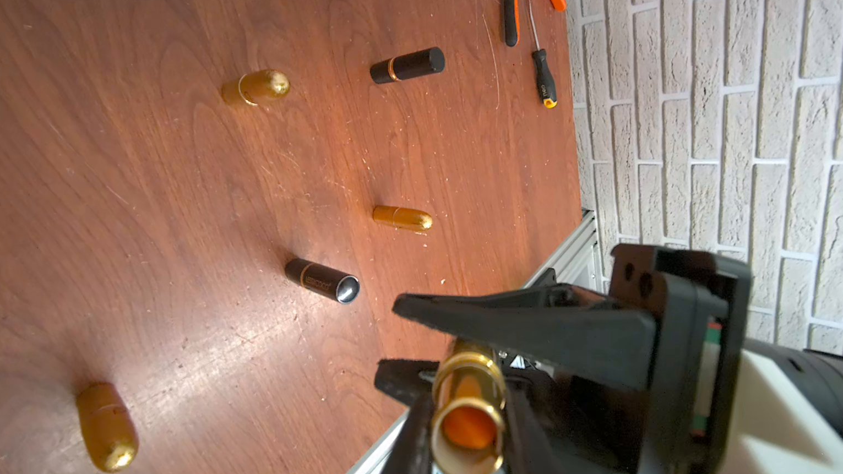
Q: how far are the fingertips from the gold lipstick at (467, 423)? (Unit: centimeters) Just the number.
1.4
